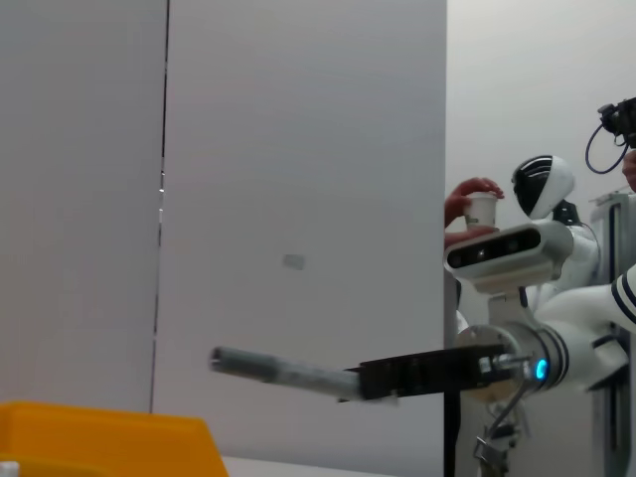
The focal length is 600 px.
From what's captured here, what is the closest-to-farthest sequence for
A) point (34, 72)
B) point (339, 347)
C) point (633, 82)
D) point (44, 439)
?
point (44, 439) < point (34, 72) < point (339, 347) < point (633, 82)

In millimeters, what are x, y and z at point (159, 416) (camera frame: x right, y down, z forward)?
(-123, 143, 496)

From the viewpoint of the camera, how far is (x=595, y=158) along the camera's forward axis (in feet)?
8.008

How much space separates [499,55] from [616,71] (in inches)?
18.88

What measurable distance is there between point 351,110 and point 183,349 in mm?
410

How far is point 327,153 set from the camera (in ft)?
2.786

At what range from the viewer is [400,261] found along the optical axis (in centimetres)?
81.5

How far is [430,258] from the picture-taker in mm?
809

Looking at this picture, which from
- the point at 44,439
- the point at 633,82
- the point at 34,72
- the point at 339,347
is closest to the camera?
the point at 44,439

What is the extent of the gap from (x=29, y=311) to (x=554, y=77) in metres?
2.489

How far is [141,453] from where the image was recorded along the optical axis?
0.491 metres

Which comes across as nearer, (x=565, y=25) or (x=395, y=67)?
(x=395, y=67)

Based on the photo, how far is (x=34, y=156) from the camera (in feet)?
2.096

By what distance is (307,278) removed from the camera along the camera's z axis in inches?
32.81

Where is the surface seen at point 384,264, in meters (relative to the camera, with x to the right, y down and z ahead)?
(0.099, 0.032, 0.818)

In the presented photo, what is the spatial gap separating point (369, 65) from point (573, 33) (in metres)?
2.128

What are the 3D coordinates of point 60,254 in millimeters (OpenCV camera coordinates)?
(-277, 16, 674)

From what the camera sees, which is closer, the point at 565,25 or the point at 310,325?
the point at 310,325

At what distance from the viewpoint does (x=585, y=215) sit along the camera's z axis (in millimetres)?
2474

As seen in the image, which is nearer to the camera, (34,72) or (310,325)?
(34,72)

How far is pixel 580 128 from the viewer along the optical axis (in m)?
2.549

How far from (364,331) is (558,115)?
6.919ft

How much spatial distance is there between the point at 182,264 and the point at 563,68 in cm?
226.7
